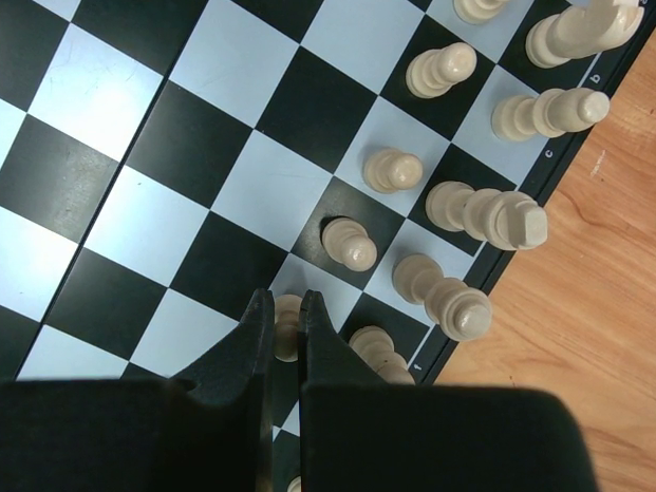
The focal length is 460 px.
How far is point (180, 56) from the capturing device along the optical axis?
14.4 centimetres

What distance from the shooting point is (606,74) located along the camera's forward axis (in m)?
0.170

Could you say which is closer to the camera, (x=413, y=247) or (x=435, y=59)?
(x=435, y=59)

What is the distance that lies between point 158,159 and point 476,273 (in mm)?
124

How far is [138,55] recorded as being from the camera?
0.142 m

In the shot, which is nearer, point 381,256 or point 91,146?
point 91,146

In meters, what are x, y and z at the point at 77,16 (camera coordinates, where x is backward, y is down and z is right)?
(-0.137, -0.071, -0.078)

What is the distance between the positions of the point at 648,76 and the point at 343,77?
13.3 cm

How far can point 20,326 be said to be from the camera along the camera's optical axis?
0.500 ft

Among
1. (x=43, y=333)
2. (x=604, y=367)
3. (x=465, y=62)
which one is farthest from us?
(x=604, y=367)

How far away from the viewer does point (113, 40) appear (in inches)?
5.50

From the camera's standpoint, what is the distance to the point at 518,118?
0.154 m

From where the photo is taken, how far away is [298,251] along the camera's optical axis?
0.535ft

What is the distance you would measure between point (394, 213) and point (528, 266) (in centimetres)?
7.3

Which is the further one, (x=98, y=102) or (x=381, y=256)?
(x=381, y=256)

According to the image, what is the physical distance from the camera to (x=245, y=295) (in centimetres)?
16.3

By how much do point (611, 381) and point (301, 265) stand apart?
0.536 ft

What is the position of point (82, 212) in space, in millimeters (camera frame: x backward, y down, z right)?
(-148, -11, -82)

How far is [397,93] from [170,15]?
0.079 meters

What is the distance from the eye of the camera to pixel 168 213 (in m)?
0.153

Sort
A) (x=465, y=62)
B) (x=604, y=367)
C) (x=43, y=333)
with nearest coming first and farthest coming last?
(x=465, y=62) → (x=43, y=333) → (x=604, y=367)

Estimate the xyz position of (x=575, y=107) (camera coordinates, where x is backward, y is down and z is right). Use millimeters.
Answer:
(-129, -39, 69)

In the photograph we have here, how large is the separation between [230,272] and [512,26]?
13.2 cm
